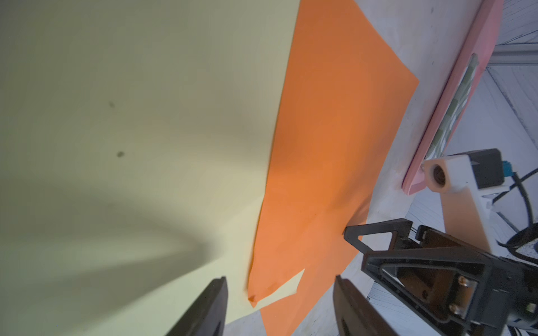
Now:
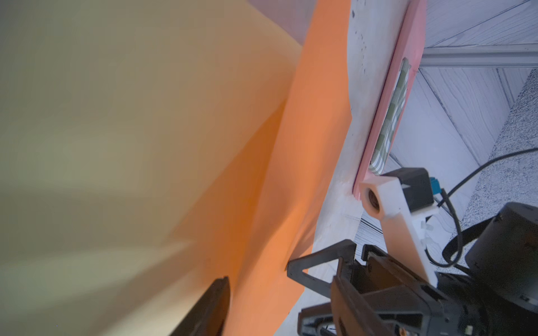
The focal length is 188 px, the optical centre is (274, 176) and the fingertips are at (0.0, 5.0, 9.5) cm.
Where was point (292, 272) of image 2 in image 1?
[349, 235]
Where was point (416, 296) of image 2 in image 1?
[478, 253]
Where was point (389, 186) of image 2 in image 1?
[458, 161]
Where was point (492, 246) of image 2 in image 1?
out of view
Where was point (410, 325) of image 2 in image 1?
[471, 273]
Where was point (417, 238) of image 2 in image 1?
[483, 213]
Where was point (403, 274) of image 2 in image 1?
[464, 243]
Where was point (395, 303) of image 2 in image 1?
[456, 255]
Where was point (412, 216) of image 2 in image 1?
[480, 191]
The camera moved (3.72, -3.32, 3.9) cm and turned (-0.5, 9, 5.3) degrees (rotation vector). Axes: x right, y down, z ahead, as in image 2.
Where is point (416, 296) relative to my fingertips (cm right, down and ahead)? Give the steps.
Same point in image 1: (478, 253)
Lens distortion: small
Corrected for the turn = (478, 253) rotated by (0.5, -9, -5.3) degrees = (427, 225)
Disparity in y = 225 - 296 = -71 px
Pixels from centre = 225 - 176 = 49 px
Depth = (focal length * move down - pixels from centre * move ahead) / disparity = (188 * (-3.32) - 49 * 3.9) / (-71) = (-624.16 - 191.1) / (-71) = -815.26 / (-71) = 11.5 cm
Right of the camera: about 8.6 cm
Down from the camera: about 6.9 cm
Offset = (right, down, depth) - fingertips = (8.6, 6.9, 11.5) - (0.0, 5.0, 9.5) = (8.6, 1.9, 2.0) cm
Between the fingers? no
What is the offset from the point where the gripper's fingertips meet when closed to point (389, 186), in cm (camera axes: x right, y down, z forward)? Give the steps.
Same point in image 1: (458, 161)
Lens distortion: small
Corrected for the turn = (458, 161) rotated by (0.5, -9, -5.3) degrees = (406, 148)
Disparity in y = 148 - 186 = -38 px
Pixels from centre = 148 - 176 = -28 px
Depth = (focal length * move down - pixels from centre * move ahead) / disparity = (188 * (-3.32) - (-28) * 3.9) / (-38) = (-624.16 - (-109.2)) / (-38) = -514.96 / (-38) = 13.6 cm
Right of the camera: about 8.2 cm
Down from the camera: about 0.6 cm
Offset = (right, down, depth) - fingertips = (8.2, 0.6, 13.6) - (0.0, 5.0, 9.5) = (8.2, -4.4, 4.1) cm
Between the fingers? no
